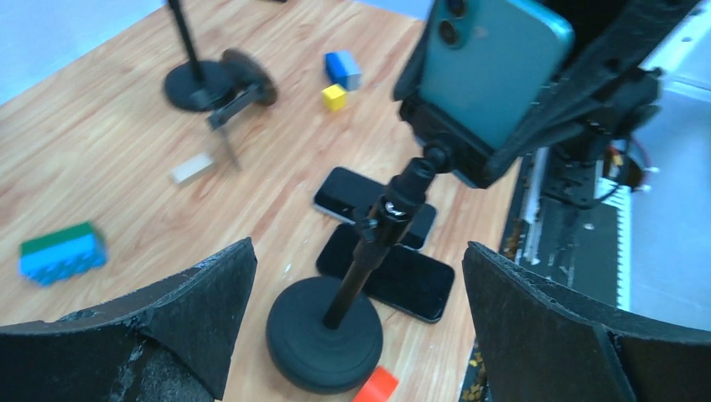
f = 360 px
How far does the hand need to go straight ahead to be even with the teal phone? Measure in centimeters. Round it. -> 9 centimetres
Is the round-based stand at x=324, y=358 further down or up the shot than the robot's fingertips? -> down
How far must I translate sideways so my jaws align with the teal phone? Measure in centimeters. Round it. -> 7 centimetres to the right
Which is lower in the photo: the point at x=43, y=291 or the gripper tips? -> the point at x=43, y=291
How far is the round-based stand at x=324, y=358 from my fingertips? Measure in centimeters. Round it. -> 21 centimetres
